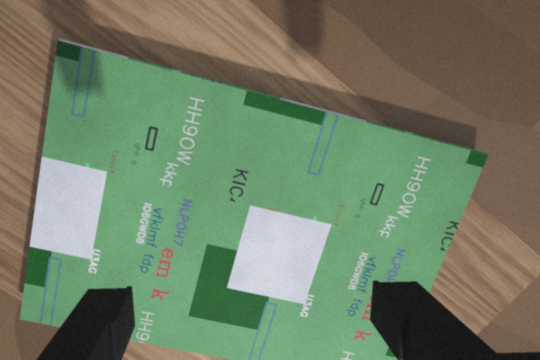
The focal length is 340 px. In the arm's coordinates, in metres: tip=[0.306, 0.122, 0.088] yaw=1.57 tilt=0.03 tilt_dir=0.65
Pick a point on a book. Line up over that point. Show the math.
Book: pixel (232, 211)
Spot straight below the gripper: (240, 237)
Error right in the image ≈ -0.004 m
Error up in the image ≈ 0.015 m
Image right, in the arm's axes = (cos(yaw), sin(yaw)) = (cos(1.57), sin(1.57)) = (0.001, 1.000)
Image up, in the arm's axes = (-sin(yaw), cos(yaw)) = (-1.000, 0.001)
Move = error right × image right + error up × image up = -0.004 × (0.001, 1.000) + 0.015 × (-1.000, 0.001) = (-0.015, -0.004) m
New position = tip + move = (0.306, 0.122) + (-0.015, -0.004) = (0.291, 0.118) m
Distance to move = √((-0.015)² + (-0.004)²) = 0.016 m
Lined up before moving (within 0.02 m)? 0.016 < 0.02, so yes
